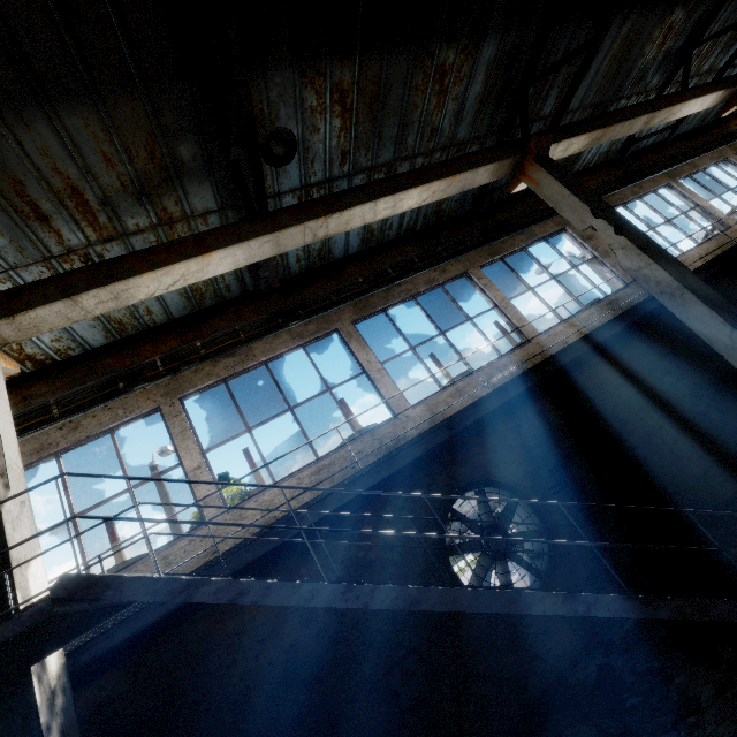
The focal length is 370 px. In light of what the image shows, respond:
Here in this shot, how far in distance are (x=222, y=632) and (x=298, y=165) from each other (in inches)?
323

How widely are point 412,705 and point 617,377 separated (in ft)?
26.3

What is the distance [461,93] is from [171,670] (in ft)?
38.3

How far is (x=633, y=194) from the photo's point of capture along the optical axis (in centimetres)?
1277

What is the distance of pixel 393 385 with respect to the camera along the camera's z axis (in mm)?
8172

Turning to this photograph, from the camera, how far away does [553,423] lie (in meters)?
8.16

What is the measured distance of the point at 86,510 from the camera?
6414 millimetres

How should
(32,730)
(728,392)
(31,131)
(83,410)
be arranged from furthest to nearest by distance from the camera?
(728,392), (83,410), (31,131), (32,730)

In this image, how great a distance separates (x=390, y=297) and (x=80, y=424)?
7.11m

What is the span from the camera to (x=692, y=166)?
1410 cm

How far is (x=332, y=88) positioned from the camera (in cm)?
630

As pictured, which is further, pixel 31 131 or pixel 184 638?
pixel 184 638

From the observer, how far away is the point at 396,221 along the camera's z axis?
32.5ft

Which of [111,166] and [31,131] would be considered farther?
[111,166]

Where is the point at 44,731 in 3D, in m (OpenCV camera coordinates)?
(-2.56, 2.87, 2.91)

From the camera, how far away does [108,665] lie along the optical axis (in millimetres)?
5145

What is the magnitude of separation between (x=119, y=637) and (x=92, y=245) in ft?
19.0

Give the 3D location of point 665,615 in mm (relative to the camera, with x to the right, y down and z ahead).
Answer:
(2004, 1669, 2490)

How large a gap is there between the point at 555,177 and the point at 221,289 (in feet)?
24.4

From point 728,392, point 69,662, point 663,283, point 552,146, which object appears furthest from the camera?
point 728,392

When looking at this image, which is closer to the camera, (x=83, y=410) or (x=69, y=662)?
(x=69, y=662)

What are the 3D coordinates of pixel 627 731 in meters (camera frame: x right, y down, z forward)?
(3.00, 4.22, 4.28)

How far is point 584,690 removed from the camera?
531cm
